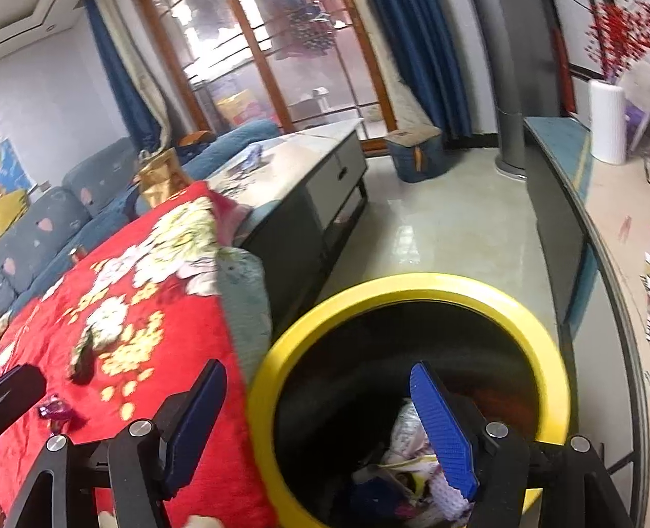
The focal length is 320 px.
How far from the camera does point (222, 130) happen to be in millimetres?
2566

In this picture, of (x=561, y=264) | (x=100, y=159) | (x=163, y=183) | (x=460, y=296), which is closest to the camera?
(x=460, y=296)

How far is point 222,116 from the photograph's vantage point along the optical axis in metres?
2.478

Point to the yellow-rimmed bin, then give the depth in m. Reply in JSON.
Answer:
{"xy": [547, 339], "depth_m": 0.204}

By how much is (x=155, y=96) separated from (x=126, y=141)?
74.9 centimetres

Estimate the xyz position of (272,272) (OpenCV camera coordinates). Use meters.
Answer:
(-0.146, 0.023, 0.868)

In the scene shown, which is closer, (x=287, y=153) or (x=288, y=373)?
(x=288, y=373)

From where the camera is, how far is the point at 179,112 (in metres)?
2.365

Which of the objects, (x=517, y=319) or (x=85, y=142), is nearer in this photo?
(x=517, y=319)

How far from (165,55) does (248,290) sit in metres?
2.821

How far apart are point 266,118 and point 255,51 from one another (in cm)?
60.3

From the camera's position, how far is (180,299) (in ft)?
1.029

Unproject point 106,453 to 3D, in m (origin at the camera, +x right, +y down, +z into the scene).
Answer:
(-0.062, 0.053, 0.061)

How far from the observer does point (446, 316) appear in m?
0.304

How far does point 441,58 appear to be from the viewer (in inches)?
54.66

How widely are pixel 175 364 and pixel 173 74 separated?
289.8 centimetres

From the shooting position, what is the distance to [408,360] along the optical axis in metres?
0.357

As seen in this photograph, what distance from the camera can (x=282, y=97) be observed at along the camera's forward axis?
218.1 centimetres
